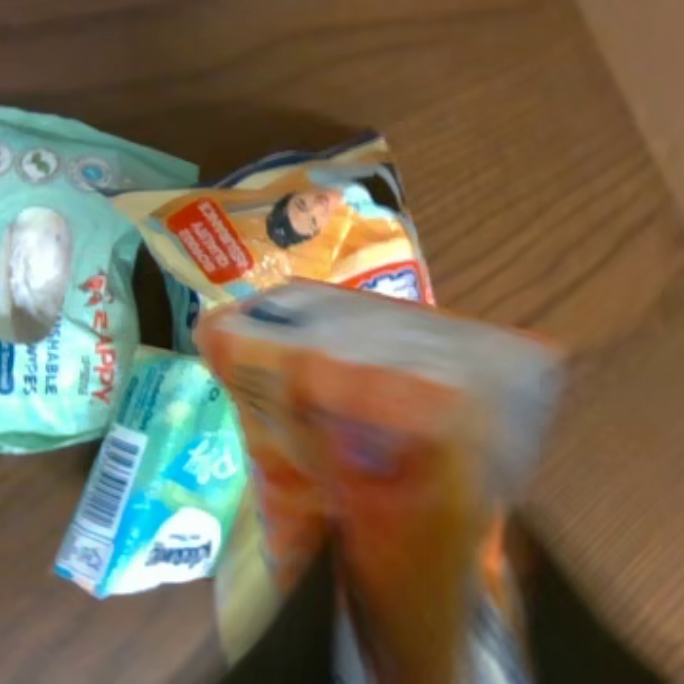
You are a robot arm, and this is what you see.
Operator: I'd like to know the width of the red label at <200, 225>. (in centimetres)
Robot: 1.6 cm, roughly.
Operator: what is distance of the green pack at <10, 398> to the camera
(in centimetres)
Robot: I'd say 18.3 cm.
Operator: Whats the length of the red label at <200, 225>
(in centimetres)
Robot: It's about 2.7 cm long.
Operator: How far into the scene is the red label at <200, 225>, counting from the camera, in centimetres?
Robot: 19.7 cm.
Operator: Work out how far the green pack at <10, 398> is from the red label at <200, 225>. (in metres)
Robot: Just about 0.077 m.
